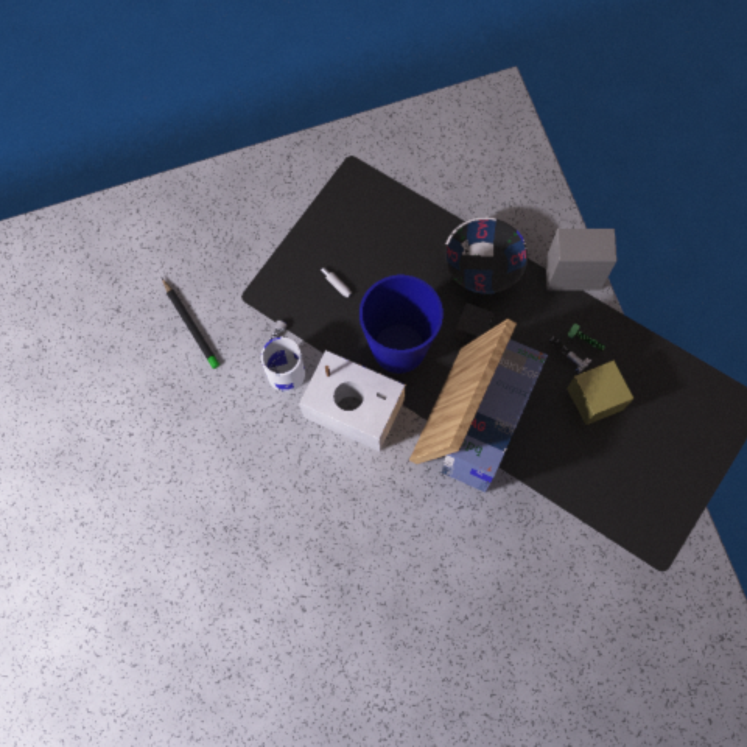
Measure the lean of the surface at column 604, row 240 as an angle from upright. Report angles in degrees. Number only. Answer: 90
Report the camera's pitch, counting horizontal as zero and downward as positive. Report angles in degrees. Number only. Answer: 73
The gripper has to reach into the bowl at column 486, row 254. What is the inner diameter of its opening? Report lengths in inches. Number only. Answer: 3.3
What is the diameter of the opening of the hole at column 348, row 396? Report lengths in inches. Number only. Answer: 1.2
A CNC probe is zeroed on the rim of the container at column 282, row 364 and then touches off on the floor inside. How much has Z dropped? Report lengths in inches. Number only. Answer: 2.1
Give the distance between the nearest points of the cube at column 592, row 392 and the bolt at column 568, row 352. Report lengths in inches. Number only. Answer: 0.3
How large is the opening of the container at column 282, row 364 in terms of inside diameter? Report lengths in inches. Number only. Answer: 1.5
